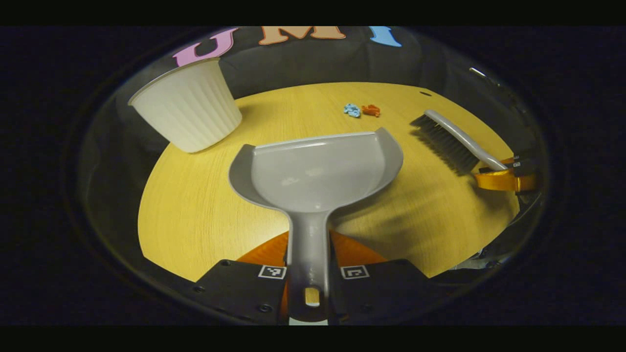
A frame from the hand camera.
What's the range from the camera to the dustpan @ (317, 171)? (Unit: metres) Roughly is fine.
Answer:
0.19
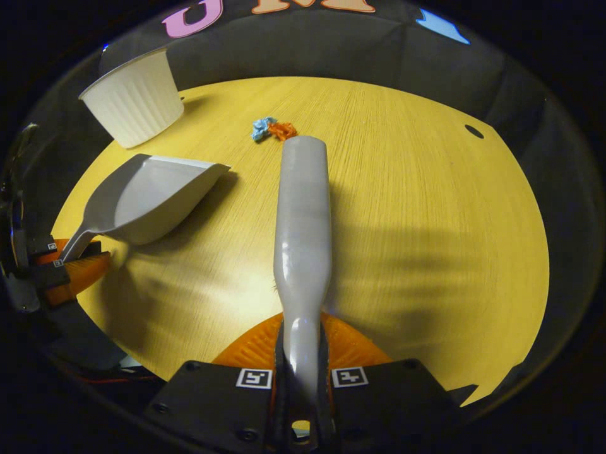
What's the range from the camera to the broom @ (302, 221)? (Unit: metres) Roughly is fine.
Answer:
0.11
